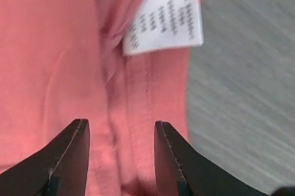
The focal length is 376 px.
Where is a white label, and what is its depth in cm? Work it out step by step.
Position in the image: (164, 18)
Opposite edges: (131, 23), (200, 13)
Span in pixels = √((200 - 131)² + (23 - 13)²) = 70 px
Real span ≈ 3.0 cm
Distance = focal length · real span / span in pixels = 376 · 3.0 / 70 = 16.1 cm
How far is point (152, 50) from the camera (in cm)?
16.9
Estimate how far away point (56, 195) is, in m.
0.078
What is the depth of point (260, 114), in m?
0.193
